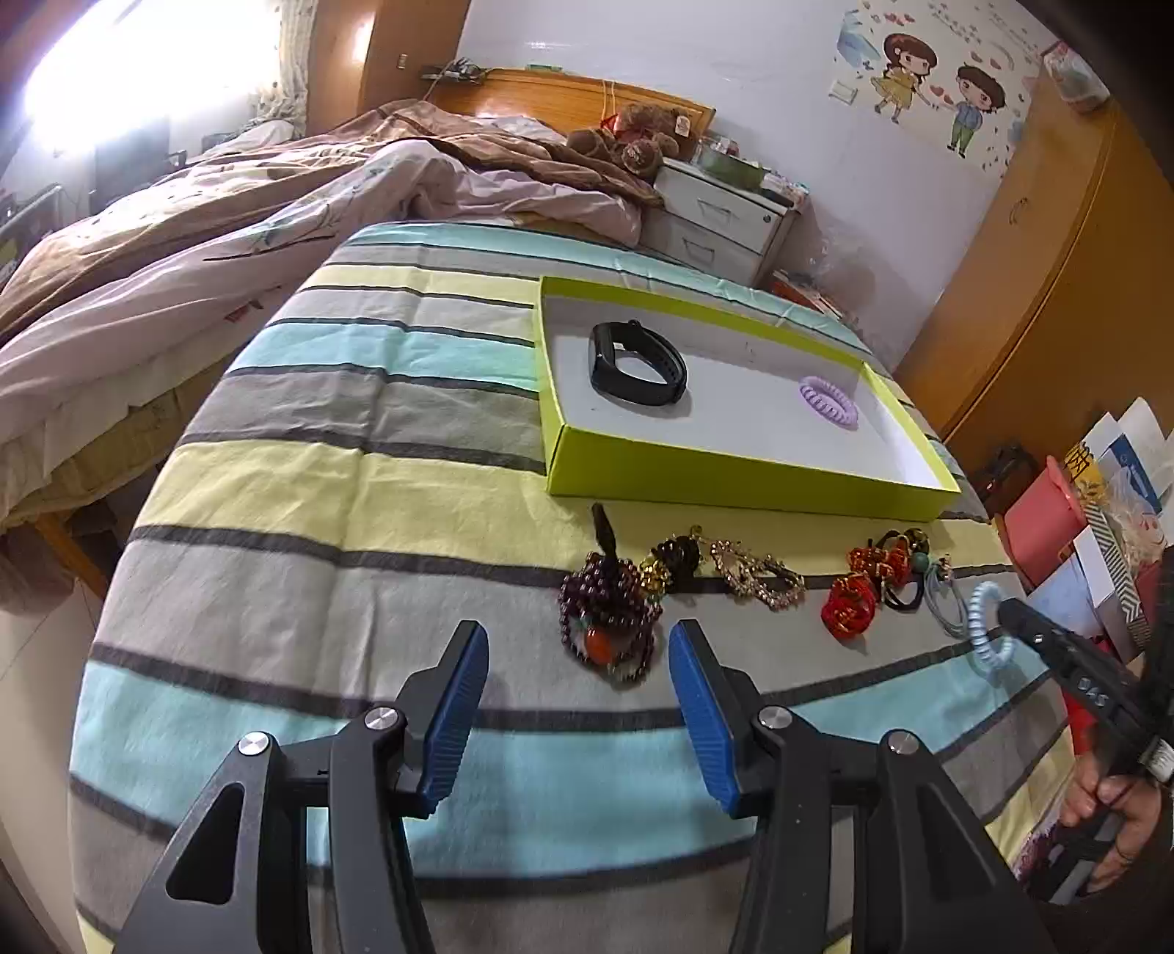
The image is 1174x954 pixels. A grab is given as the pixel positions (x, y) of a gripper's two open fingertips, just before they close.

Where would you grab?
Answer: [[807, 589], [878, 623]]

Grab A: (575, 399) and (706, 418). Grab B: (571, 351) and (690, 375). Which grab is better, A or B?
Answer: B

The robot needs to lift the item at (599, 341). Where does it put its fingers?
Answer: [[568, 342], [700, 394]]

